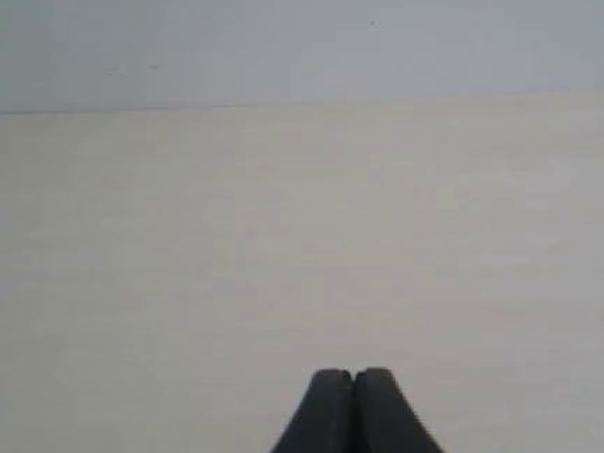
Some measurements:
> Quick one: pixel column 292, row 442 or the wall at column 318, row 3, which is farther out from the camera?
wall at column 318, row 3
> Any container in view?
No
